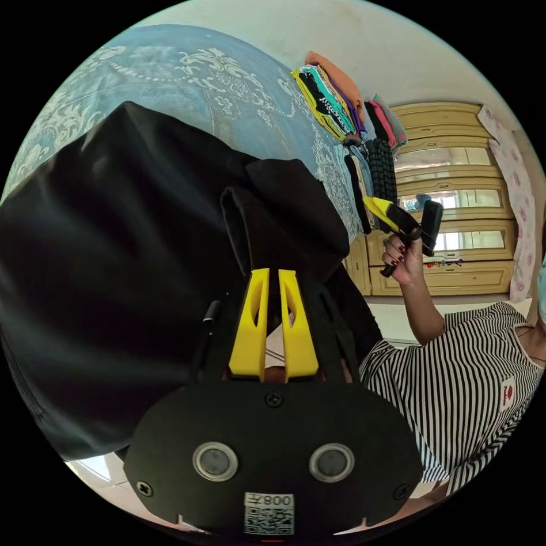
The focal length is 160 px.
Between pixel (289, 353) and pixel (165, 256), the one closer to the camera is pixel (289, 353).
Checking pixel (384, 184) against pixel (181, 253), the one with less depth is pixel (181, 253).
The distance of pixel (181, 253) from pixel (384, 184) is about 76.7 cm.
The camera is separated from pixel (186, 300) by 16.1 cm.
